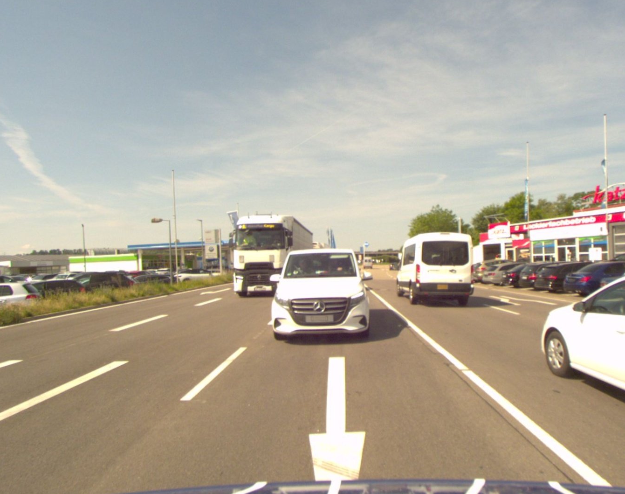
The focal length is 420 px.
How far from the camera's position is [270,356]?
7602mm

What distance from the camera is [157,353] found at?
26.8 ft

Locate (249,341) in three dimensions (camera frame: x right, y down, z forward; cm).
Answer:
(-133, 206, 916)

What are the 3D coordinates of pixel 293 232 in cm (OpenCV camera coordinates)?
(-90, -70, 2217)

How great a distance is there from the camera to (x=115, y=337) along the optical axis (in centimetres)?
1015

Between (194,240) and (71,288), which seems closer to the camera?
(71,288)

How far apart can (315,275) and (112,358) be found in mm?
4602

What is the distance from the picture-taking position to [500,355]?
285 inches

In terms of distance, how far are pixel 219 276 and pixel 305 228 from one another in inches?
371

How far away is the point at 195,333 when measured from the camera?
34.2 ft

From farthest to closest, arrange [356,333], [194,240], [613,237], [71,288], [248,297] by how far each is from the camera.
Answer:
[194,240] → [613,237] → [248,297] → [71,288] → [356,333]

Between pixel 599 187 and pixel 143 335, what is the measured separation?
41.9 metres

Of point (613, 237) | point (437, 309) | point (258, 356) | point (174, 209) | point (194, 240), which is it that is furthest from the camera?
point (194, 240)

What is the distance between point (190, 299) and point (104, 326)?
8452mm

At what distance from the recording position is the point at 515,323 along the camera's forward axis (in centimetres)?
1104

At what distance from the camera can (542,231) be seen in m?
37.0

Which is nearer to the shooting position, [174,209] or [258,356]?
[258,356]

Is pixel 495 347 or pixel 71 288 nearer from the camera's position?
pixel 495 347

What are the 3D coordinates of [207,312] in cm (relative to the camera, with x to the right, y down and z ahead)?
(-363, 230, 1501)

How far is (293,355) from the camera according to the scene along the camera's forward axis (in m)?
7.69

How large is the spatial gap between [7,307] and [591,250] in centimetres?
3625

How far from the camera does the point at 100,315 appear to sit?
47.5ft

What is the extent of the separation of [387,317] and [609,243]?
28.1 meters
